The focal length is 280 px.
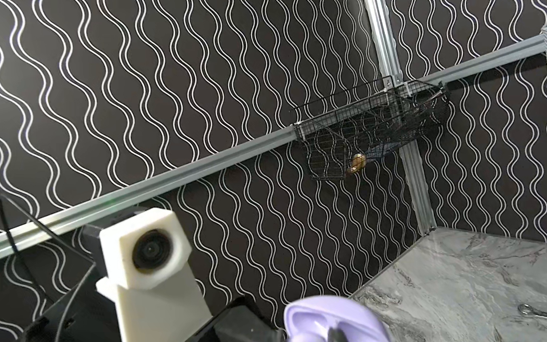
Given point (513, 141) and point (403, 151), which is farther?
point (403, 151)

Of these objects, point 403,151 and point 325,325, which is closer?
point 325,325

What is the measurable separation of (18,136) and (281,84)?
45.2cm

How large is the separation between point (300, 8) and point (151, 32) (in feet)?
1.089

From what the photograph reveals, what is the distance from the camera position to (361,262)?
738mm

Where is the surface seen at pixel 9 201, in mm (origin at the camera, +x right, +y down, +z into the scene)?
(-379, 45, 456)

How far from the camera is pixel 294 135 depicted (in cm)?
63.4

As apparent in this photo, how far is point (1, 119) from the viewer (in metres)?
0.455

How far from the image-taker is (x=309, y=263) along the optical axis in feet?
2.192

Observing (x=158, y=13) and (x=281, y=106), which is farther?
(x=281, y=106)

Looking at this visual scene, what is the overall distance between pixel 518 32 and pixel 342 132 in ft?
1.328

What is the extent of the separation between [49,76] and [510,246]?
933mm

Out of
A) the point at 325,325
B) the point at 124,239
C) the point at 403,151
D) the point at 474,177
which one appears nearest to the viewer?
the point at 325,325

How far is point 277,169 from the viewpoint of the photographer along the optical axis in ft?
2.092

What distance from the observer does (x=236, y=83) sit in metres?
0.601

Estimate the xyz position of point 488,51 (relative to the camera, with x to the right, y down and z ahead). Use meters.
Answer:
(0.472, -0.245, 0.579)

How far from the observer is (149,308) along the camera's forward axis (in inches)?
6.23

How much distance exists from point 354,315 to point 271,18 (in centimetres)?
65.2

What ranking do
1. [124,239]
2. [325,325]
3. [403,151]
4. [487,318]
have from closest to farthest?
[325,325] → [124,239] → [487,318] → [403,151]

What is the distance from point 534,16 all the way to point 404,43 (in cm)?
28.9

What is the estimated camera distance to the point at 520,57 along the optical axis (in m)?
0.507

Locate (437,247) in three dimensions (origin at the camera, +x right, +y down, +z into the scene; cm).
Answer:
(43.2, 19.0, 68.7)

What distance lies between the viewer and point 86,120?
496 millimetres
